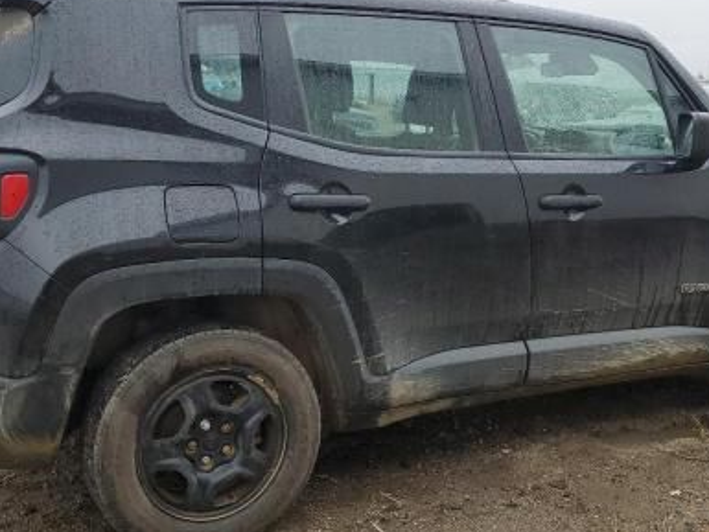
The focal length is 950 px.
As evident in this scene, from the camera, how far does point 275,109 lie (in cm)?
304

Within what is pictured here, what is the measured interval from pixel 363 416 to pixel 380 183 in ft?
2.65

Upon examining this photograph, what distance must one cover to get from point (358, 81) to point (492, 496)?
1590 millimetres

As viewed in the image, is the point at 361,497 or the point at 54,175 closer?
the point at 54,175

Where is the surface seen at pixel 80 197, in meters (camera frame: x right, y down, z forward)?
(-0.78, -0.19, 2.72)

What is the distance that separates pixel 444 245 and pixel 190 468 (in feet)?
3.64

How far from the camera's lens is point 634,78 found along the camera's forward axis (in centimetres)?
384

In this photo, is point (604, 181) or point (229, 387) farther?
point (604, 181)

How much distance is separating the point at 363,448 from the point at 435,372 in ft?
2.62

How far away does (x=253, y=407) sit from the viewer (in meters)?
3.03

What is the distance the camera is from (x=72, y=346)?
9.03 feet

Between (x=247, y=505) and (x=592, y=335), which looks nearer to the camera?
(x=247, y=505)

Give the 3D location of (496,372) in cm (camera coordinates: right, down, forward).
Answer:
(51, 39, 343)

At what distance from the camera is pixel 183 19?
2986 millimetres

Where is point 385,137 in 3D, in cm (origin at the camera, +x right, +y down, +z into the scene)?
(11, -44, 322)

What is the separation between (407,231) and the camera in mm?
3162

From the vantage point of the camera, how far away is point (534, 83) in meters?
3.56

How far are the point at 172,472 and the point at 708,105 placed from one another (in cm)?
264

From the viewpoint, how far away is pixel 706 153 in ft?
12.2

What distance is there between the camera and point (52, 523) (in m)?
3.27

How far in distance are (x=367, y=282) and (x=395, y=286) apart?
0.35 feet
